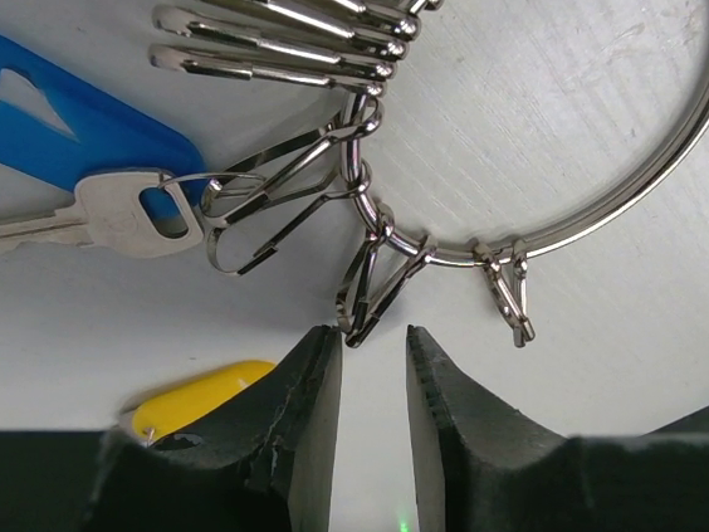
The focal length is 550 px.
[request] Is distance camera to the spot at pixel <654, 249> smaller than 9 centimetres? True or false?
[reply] False
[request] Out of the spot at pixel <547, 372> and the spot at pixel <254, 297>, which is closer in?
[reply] The spot at pixel <254, 297>
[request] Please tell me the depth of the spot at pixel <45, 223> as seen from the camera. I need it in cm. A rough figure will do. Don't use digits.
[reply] Eleven centimetres
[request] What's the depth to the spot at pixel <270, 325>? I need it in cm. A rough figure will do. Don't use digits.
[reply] Sixteen centimetres
